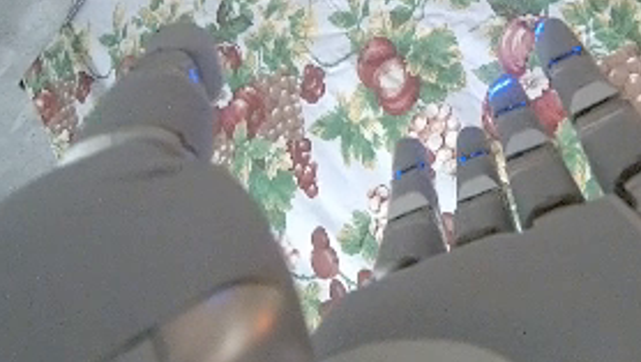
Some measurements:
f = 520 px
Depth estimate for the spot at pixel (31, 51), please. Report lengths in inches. The depth is 39.6in.
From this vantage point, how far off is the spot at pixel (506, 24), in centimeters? The depth is 51.2cm.
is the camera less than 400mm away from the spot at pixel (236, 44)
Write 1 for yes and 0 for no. 0
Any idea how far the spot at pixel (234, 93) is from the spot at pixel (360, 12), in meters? About 0.209m apart.
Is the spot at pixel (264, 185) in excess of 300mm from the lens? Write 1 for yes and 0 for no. 1
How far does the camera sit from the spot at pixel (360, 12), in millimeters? About 620mm from the camera.
